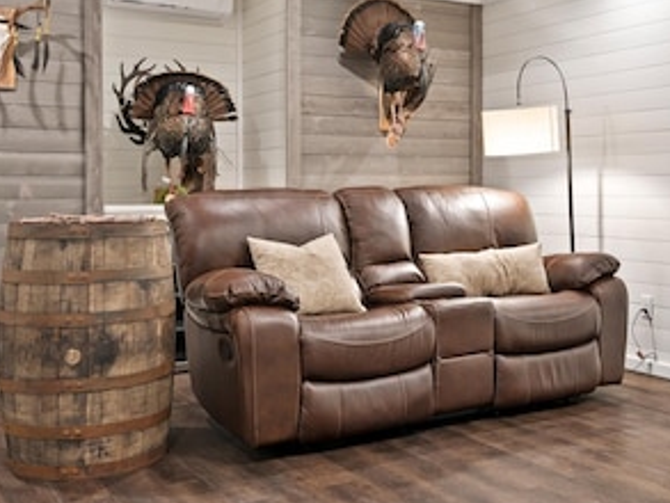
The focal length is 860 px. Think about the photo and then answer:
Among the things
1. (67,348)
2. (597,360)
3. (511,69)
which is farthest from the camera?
(511,69)

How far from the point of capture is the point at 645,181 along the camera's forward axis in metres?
4.83

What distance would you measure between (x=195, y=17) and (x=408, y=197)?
89.2 inches

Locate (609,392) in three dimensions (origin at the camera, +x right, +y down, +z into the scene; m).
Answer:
(1.45, 0.74, 4.48)

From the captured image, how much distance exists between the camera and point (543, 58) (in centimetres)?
557

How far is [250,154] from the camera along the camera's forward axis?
604cm

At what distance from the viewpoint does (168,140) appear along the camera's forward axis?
5186 mm

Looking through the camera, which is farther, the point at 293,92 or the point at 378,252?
the point at 293,92

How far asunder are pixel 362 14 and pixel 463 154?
1307 millimetres

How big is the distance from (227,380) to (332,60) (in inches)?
106

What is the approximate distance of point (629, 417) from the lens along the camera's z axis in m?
3.97

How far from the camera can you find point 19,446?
10.9ft

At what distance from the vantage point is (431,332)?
3.80 metres

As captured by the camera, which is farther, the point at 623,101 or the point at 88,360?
the point at 623,101

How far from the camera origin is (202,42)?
600 cm

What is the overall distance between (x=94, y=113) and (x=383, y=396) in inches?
95.3

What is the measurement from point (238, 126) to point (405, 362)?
9.64ft

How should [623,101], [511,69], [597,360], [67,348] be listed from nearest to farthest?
[67,348] → [597,360] → [623,101] → [511,69]

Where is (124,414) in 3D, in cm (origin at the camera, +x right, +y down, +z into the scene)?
(-75, 59, 330)

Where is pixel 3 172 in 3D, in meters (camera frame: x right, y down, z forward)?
(-1.74, -0.43, 4.78)

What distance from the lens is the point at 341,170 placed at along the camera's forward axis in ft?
18.8

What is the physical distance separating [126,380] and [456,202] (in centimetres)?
218

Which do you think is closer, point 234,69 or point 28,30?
point 28,30
